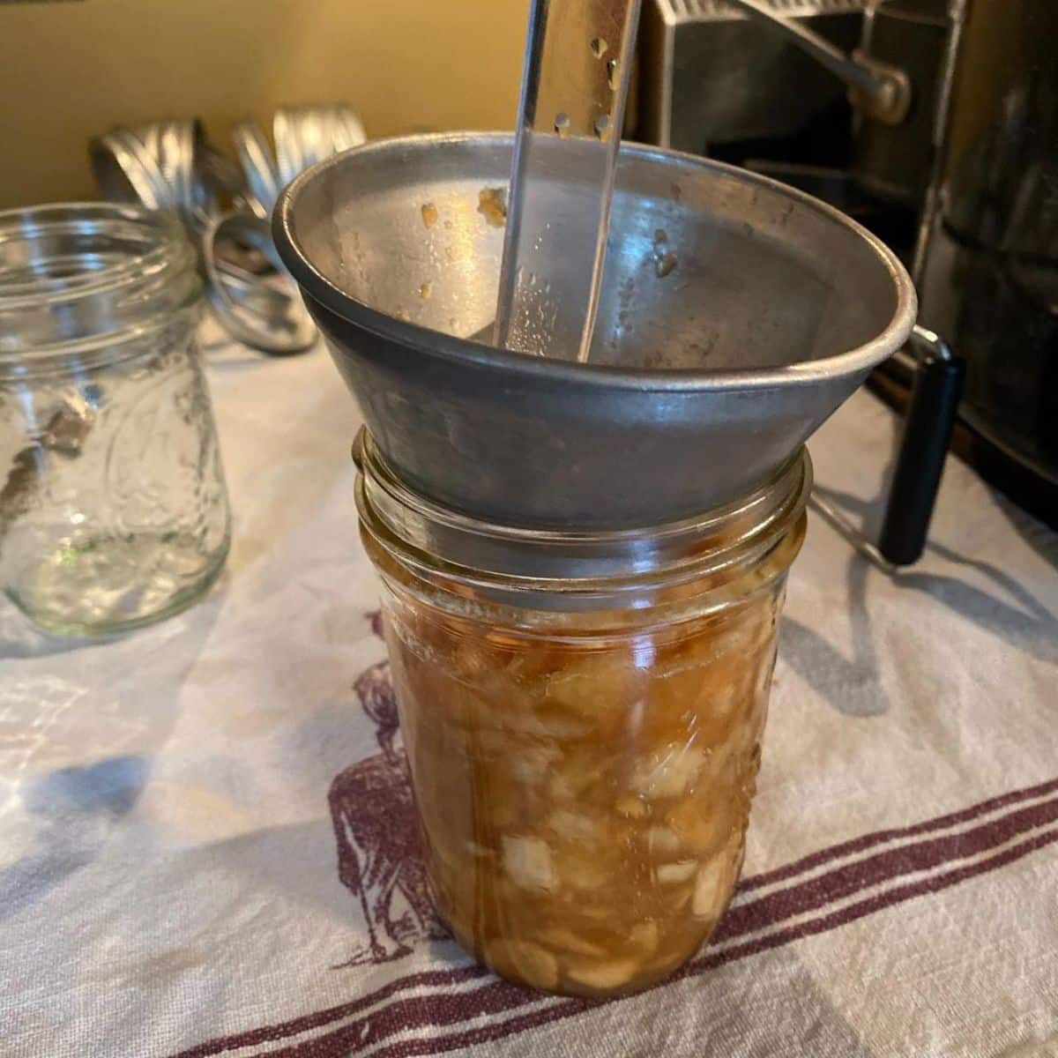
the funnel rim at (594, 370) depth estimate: 0.29 m.
